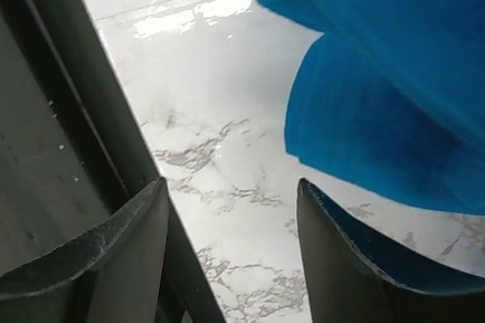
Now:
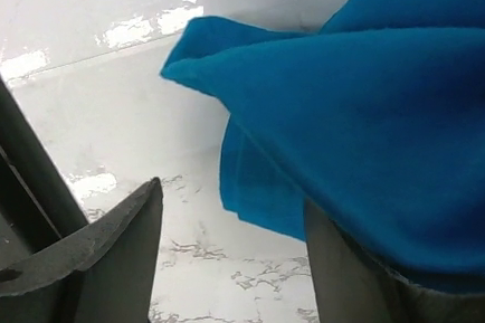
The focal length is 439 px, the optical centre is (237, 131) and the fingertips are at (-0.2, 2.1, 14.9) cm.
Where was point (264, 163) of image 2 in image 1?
[332, 104]
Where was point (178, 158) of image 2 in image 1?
[246, 101]
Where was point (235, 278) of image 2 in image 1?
[288, 226]
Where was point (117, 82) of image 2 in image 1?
[198, 23]
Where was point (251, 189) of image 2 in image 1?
[316, 131]
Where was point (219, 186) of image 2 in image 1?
[284, 129]
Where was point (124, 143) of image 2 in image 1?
[198, 85]
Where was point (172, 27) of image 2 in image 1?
out of view
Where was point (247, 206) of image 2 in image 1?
[310, 149]
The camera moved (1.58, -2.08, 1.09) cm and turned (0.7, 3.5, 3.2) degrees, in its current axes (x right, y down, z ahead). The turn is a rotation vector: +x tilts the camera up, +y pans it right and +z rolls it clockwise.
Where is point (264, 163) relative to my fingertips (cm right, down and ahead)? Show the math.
Same point in image 1: (332, 104)
Lens distortion: small
Corrected for the turn = (332, 104) rotated by (-0.7, -3.5, -3.2) degrees = (303, 105)
Parallax in y = 105 - 163 = -58 px
Pixels from centre = 105 - 131 = -26 px
Depth = (focal length × move down - pixels from centre × move ahead) / parallax = (439 × (-2.08) - (-26) × 1.09) / (-58) = (-913.12 - (-28.34)) / (-58) = -884.78 / (-58) = 15.3 cm
Right of the camera = (x - centre x) × depth / focal length = (264 - 237) × 15.3 / 439 = 0.9 cm
Down from the camera = (y - centre y) × depth / focal length = (163 - 131) × 15.3 / 439 = 1.1 cm
Offset = (right, down, depth) - fingertips = (0.9, 1.1, 15.3) - (-0.2, 2.1, 14.9) = (1.1, -1.0, 0.4) cm
Would closing now pinch that exact spot? maybe
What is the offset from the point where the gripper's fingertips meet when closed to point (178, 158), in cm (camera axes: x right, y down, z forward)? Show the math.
Same point in image 1: (246, 101)
Lens distortion: small
Corrected for the turn = (246, 101) rotated by (-0.7, -3.5, -3.2) degrees = (218, 107)
Parallax in y = 107 - 158 = -51 px
Pixels from centre = 107 - 131 = -24 px
Depth = (focal length × move down - pixels from centre × move ahead) / parallax = (439 × (-2.08) - (-24) × 1.09) / (-51) = (-913.12 - (-26.16)) / (-51) = -886.96 / (-51) = 17.4 cm
Right of the camera = (x - centre x) × depth / focal length = (178 - 237) × 17.4 / 439 = -2.3 cm
Down from the camera = (y - centre y) × depth / focal length = (158 - 131) × 17.4 / 439 = 1.1 cm
Offset = (right, down, depth) - fingertips = (-2.3, 1.1, 17.4) - (-0.2, 2.1, 14.9) = (-2.1, -1.0, 2.5) cm
Would closing now pinch that exact spot? no
